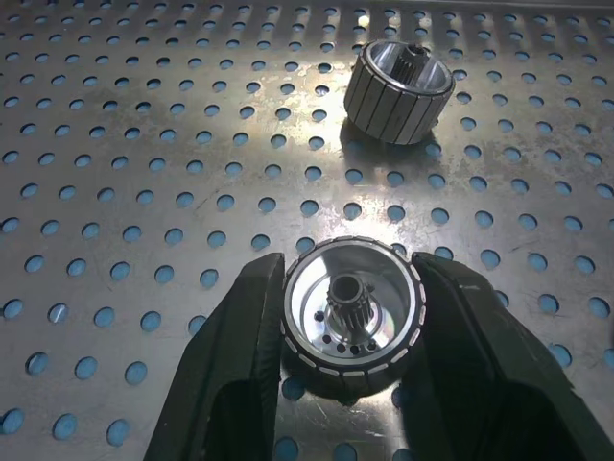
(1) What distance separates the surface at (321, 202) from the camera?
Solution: The z-distance from the camera to the surface at (321, 202) is 13.5 cm.
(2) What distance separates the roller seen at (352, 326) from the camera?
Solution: The z-distance from the camera to the roller seen at (352, 326) is 9.3 cm.
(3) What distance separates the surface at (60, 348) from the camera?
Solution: The z-distance from the camera to the surface at (60, 348) is 10.7 cm.
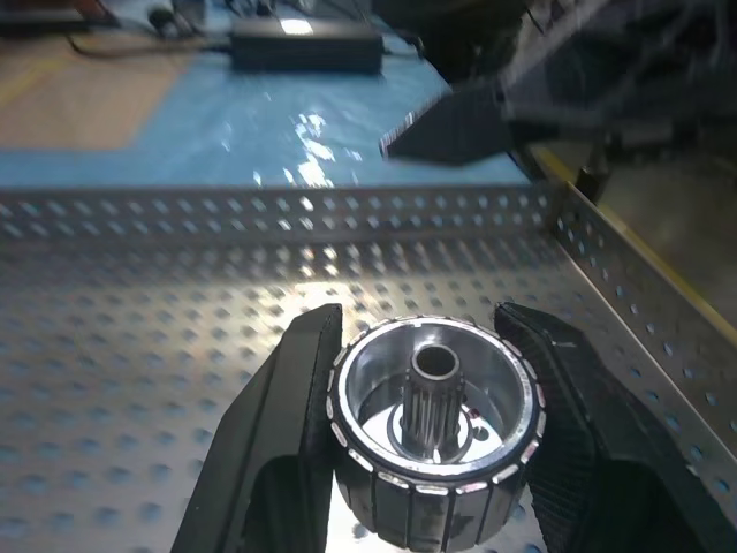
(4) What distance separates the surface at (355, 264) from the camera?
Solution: The z-distance from the camera to the surface at (355, 264) is 26.4 cm.
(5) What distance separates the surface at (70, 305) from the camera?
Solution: The z-distance from the camera to the surface at (70, 305) is 22.3 cm.
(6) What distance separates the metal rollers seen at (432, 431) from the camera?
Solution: The z-distance from the camera to the metal rollers seen at (432, 431) is 7.3 cm.
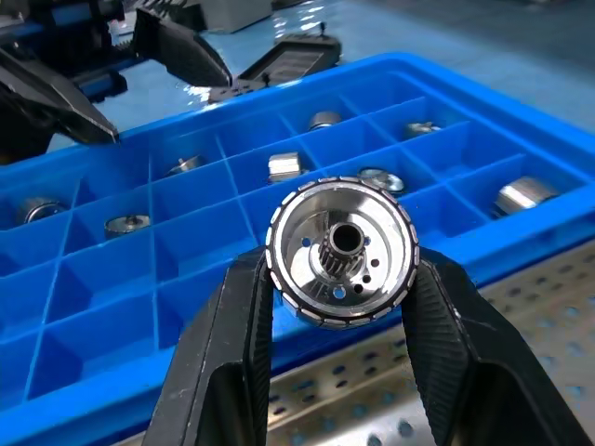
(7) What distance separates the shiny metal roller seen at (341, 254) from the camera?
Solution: The z-distance from the camera to the shiny metal roller seen at (341, 254) is 8.1 cm.
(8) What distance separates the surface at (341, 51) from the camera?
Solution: The z-distance from the camera to the surface at (341, 51) is 51.9 cm.
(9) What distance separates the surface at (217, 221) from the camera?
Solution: The z-distance from the camera to the surface at (217, 221) is 22.2 cm.
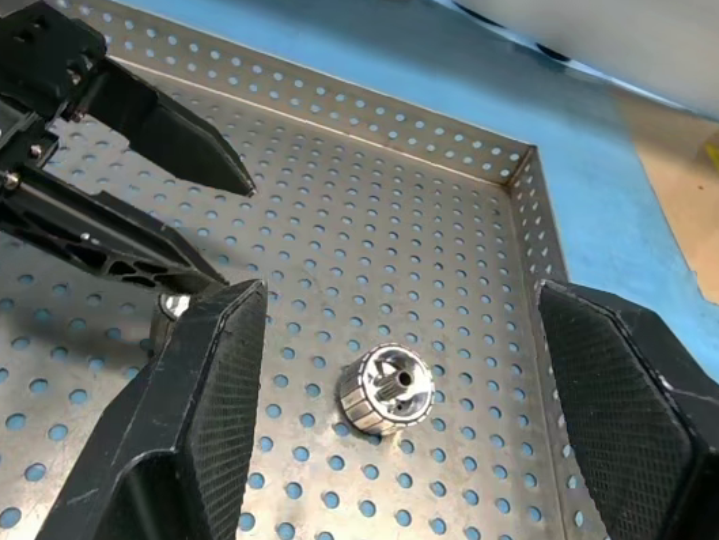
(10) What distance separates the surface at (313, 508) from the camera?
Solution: The z-distance from the camera to the surface at (313, 508) is 20.2 cm.
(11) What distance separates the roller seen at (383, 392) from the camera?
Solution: The z-distance from the camera to the roller seen at (383, 392) is 22.5 cm.
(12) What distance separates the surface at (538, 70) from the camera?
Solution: The z-distance from the camera to the surface at (538, 70) is 61.1 cm.
